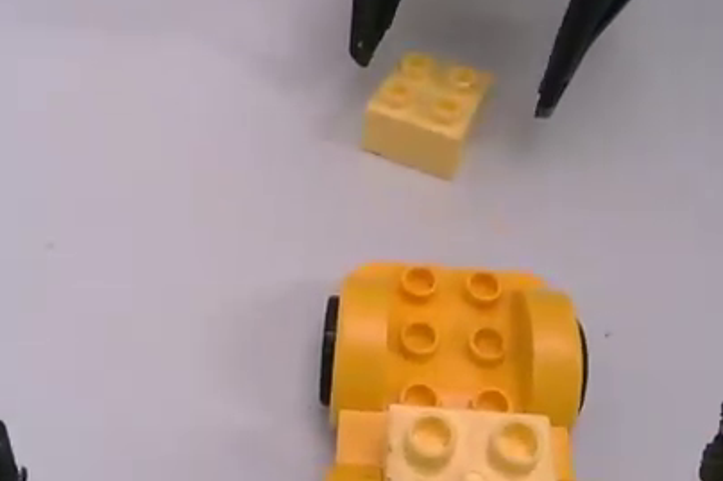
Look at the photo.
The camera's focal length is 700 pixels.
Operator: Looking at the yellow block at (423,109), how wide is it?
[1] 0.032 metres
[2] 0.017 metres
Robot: 1
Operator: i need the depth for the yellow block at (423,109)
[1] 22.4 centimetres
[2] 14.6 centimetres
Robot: 1
